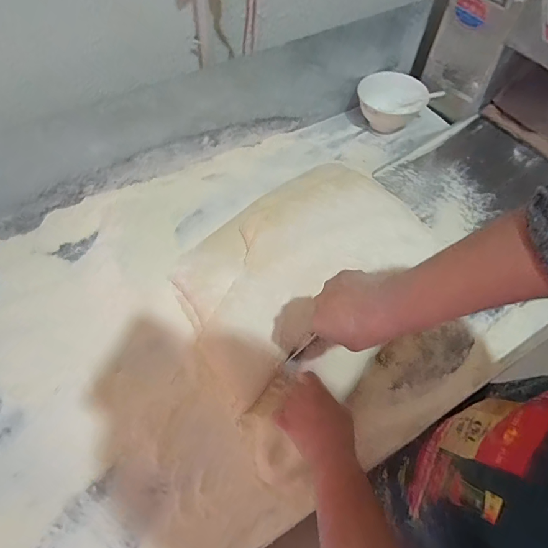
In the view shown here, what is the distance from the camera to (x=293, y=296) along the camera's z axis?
54.2 cm

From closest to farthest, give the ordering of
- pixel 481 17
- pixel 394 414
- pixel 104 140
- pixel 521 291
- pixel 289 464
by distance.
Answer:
pixel 521 291 → pixel 289 464 → pixel 394 414 → pixel 104 140 → pixel 481 17

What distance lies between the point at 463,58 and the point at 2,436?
1.048 m

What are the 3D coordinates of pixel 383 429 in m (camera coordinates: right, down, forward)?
(0.149, 0.212, 0.505)

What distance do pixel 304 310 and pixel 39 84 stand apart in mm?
496

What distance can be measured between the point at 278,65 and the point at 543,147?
1.972ft

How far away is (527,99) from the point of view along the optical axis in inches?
30.60

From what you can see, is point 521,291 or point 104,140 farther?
point 104,140

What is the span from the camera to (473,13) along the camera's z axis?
70.0cm

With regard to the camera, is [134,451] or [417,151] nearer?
[134,451]

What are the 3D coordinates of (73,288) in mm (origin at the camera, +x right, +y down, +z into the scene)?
(-321, 23, 591)

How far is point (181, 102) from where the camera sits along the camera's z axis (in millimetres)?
623

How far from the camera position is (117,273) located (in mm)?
588

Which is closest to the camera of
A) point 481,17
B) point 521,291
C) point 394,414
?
point 521,291

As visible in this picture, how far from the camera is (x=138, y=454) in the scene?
493mm

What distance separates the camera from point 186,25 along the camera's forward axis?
0.584 m

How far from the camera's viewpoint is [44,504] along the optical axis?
468mm

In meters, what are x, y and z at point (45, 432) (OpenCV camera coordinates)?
(-0.312, 0.216, 0.503)

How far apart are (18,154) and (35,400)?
370 mm

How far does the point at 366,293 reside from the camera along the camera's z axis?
34.3 centimetres

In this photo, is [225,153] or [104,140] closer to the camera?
[104,140]

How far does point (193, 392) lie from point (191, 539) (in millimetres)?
172

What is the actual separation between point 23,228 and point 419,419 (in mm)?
715
